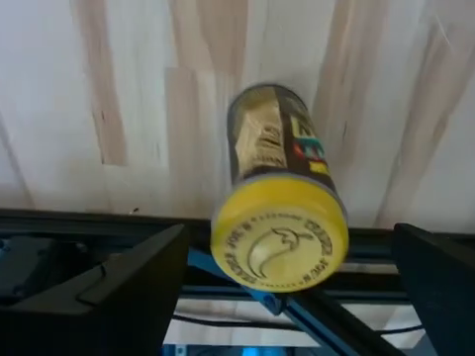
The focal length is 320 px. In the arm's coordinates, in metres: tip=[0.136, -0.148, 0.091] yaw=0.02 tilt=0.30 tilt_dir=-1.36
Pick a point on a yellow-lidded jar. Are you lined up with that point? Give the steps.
Yellow-lidded jar: pixel (278, 214)
Spot straight below the gripper: (291, 236)
Gap right in the image ≈ -0.005 m
Gap up in the image ≈ 0.010 m
Image right, in the arm's axes = (cos(yaw), sin(yaw)) = (cos(0.02), sin(0.02)) = (1.000, 0.020)
Image up, in the arm's axes = (-sin(yaw), cos(yaw)) = (-0.020, 1.000)
Move = gap right × image right + gap up × image up = -0.005 × (1.000, 0.020) + 0.010 × (-0.020, 1.000) = (-0.005, 0.010) m
New position = tip + move = (0.136, -0.148) + (-0.005, 0.010) = (0.131, -0.138) m
Distance to move = √((-0.005)² + 0.010²) = 0.011 m
Lined up (within 0.02 m)? 0.011 < 0.02, so yes
